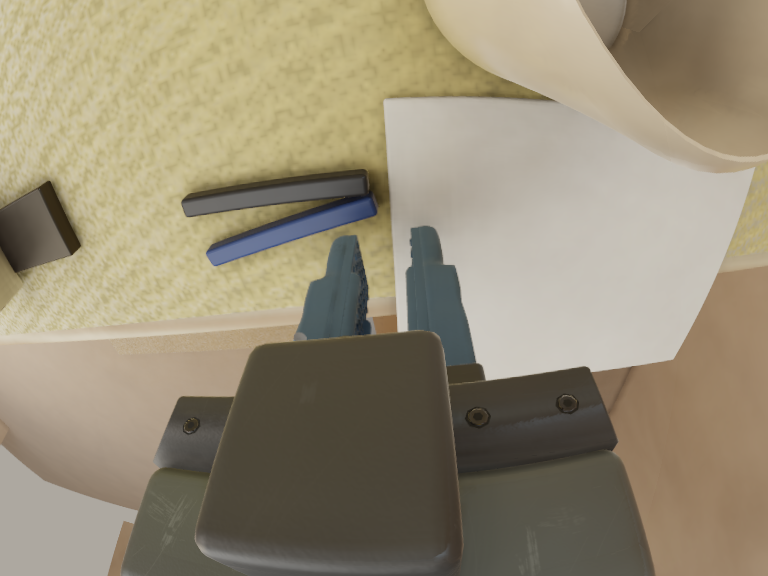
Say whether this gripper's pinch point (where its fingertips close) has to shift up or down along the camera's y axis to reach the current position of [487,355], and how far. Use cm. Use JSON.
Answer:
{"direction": "down", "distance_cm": 5.4}

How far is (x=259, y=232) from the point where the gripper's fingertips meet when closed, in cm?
6.3

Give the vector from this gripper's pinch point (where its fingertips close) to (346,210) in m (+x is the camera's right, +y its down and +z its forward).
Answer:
(-0.018, -0.022, 0.003)

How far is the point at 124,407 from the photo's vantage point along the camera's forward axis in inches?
65.56

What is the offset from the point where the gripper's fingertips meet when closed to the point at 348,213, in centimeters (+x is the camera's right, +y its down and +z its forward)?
(-1.7, -2.0, 0.4)

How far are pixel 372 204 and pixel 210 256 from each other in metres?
0.086

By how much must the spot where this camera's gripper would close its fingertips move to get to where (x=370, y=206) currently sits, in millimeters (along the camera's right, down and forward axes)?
(-8, -23, 2)

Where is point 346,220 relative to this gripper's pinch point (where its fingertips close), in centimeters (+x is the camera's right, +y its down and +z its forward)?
(-1.8, -1.8, 0.6)

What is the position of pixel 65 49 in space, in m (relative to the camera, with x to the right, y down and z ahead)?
(-0.157, -0.118, 0.112)

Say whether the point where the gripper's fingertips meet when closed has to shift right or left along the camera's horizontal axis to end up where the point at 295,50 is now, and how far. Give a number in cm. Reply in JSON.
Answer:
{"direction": "left", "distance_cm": 3.7}

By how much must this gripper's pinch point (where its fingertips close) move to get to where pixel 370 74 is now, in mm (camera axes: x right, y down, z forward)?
(-7, -73, -24)

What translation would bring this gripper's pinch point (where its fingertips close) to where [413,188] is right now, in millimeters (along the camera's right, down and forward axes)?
(11, -32, 4)

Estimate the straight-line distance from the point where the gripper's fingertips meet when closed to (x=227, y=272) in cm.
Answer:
9.5

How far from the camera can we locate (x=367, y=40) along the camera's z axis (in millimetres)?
126

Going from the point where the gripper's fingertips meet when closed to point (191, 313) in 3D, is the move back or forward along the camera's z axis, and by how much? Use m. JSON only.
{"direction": "forward", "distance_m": 0.055}

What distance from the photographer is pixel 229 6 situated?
114 mm

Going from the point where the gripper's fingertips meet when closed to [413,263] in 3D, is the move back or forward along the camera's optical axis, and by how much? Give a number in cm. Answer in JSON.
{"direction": "back", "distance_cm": 3.0}

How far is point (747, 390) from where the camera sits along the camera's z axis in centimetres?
67.4
